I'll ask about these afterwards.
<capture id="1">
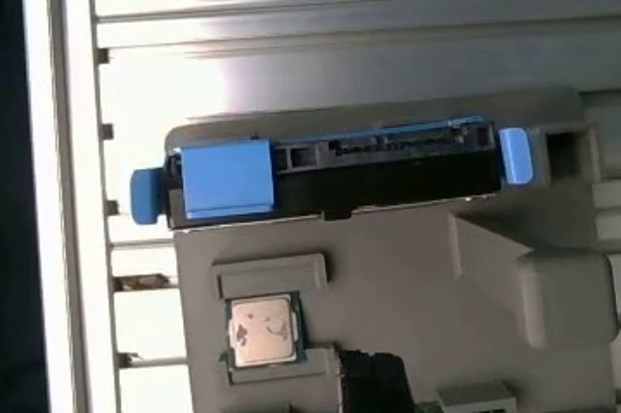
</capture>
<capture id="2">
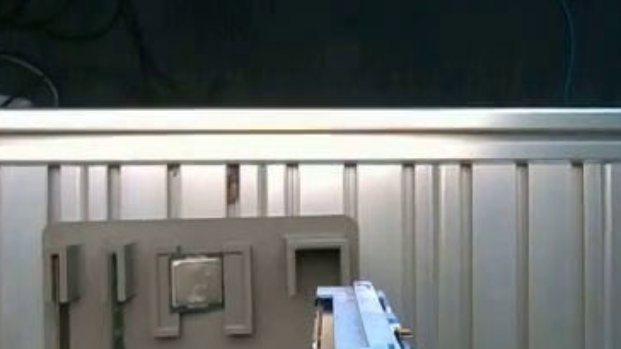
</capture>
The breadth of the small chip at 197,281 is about 3 centimetres.
